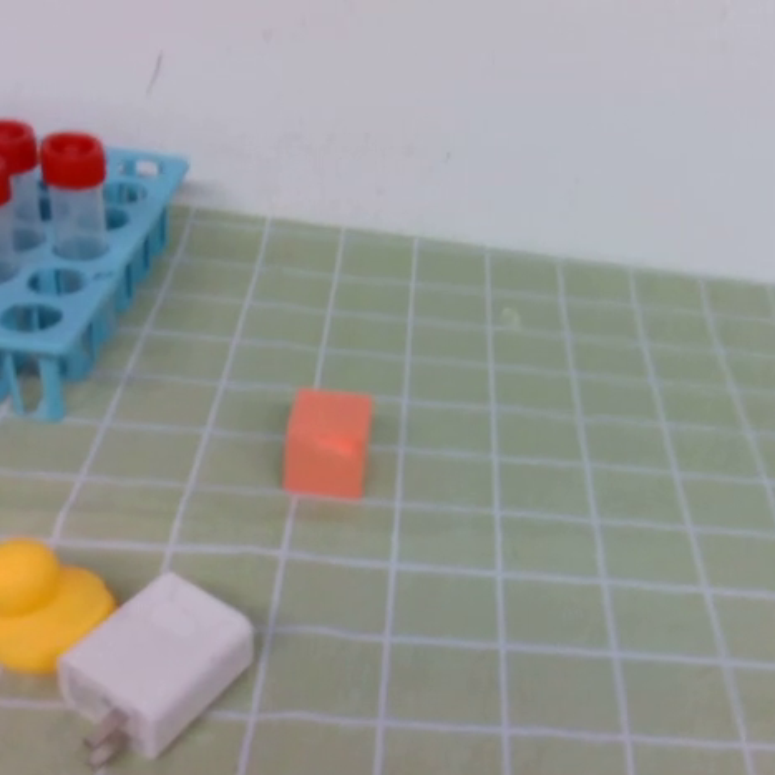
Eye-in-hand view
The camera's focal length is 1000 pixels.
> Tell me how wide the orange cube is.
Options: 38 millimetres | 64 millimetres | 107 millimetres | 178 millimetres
38 millimetres
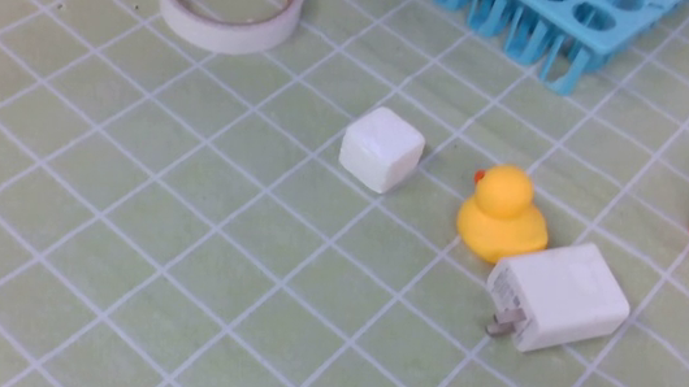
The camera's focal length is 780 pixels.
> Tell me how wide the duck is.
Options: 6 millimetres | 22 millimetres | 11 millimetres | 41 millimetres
41 millimetres
